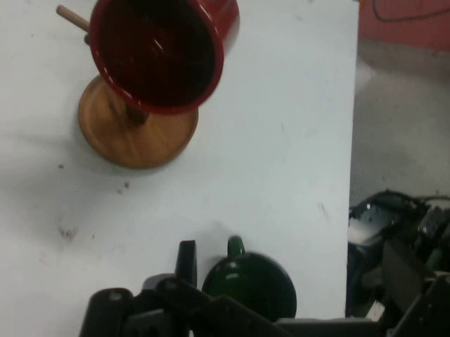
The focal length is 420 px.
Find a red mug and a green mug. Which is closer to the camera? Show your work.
Red mug: at (157, 53), depth ≈ 36.7 cm
Green mug: at (252, 282), depth ≈ 47.5 cm
Comparison: 36.7 < 47.5
Closer: red mug
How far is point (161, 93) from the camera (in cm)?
34.8
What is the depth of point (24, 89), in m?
0.55
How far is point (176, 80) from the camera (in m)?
0.36
